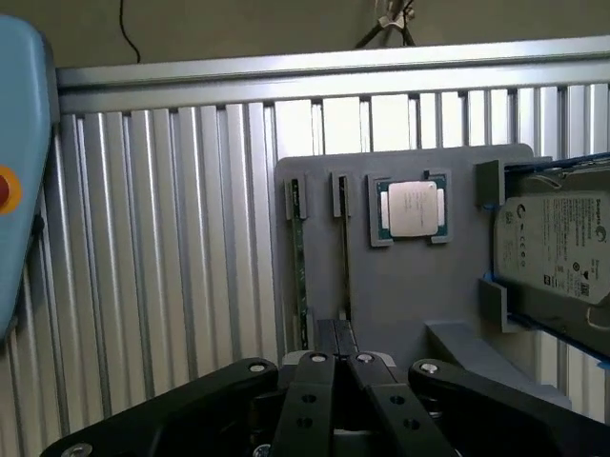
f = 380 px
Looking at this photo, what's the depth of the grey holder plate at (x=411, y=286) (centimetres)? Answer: 30.8 cm.
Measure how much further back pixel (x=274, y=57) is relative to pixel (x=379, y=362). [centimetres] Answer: 19.1 cm.
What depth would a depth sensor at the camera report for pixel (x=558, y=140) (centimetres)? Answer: 30.9 cm.
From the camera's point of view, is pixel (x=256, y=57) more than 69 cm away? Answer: No.
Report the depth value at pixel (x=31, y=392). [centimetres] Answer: 32.4 cm.
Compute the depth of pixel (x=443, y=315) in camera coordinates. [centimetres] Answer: 30.9 cm.
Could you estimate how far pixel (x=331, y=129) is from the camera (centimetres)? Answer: 30.8 cm.
